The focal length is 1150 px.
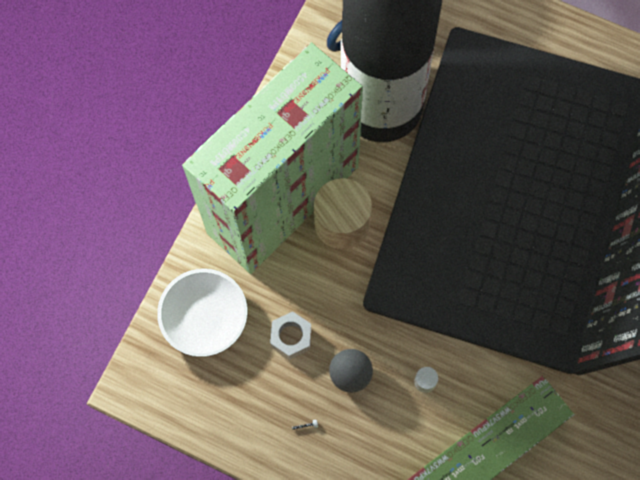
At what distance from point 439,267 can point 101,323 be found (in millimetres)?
785

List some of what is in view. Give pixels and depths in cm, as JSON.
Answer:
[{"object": "laptop", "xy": [520, 209], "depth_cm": 118.1}, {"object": "box", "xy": [277, 157], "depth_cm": 99.7}]

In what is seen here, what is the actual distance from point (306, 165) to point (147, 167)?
85.7 centimetres

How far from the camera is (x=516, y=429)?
42.94 inches

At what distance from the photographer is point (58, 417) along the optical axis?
175.0 centimetres

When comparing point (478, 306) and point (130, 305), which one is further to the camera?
point (130, 305)

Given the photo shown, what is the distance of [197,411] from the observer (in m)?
1.137

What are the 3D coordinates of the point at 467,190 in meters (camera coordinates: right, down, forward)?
(0.152, -0.051, 1.189)

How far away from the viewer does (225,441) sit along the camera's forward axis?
112.8 cm

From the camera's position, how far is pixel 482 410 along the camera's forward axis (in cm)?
113.4

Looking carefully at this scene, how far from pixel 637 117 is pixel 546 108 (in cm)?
9.6

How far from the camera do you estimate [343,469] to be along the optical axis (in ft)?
3.671

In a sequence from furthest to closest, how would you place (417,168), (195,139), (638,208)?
(195,139)
(417,168)
(638,208)

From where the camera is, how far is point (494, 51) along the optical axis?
1235 mm

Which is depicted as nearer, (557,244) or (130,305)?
(557,244)

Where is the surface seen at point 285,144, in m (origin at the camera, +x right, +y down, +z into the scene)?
(-0.030, -0.083, 1.001)

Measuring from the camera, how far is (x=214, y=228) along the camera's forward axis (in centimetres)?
112.6

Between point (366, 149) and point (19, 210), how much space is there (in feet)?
2.712
